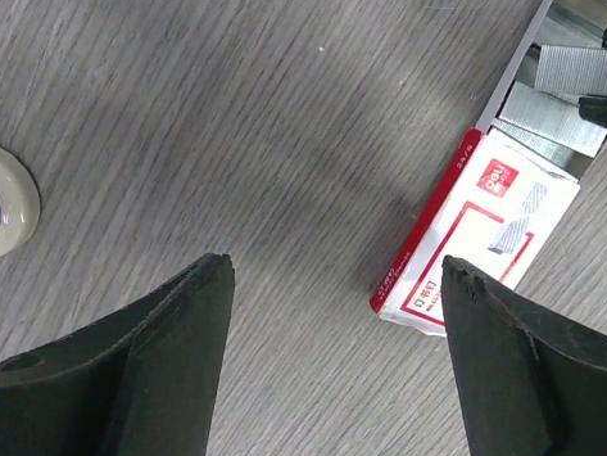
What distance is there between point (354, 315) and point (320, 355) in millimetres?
20

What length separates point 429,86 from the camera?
0.15 m

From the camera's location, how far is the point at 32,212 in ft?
0.51

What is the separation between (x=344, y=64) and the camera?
0.480ft

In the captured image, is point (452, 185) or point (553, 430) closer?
point (553, 430)

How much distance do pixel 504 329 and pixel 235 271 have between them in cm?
10.0

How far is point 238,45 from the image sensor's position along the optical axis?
5.65 inches

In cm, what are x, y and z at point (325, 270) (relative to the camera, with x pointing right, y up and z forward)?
(0.8, -1.4, 17.2)

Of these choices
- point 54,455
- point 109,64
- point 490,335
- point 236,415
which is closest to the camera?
point 54,455

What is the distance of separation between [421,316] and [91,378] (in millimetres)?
120

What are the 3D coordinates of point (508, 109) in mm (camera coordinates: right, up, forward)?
(61, 35, 144)

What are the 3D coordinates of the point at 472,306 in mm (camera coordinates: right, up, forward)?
(38, -18, 112)

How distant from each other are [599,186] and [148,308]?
14.8cm

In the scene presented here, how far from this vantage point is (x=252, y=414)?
195 millimetres

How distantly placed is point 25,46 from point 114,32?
25mm

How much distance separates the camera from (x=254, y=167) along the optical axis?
15.8cm

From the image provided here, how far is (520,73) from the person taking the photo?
0.14 metres

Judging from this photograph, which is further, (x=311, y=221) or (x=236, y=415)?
(x=236, y=415)

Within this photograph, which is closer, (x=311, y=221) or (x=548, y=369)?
(x=548, y=369)

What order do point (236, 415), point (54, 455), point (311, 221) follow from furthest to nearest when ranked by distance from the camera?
point (236, 415) → point (311, 221) → point (54, 455)

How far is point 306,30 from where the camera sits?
0.14m

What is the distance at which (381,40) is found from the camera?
14.4 cm

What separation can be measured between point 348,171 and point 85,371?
0.11 m
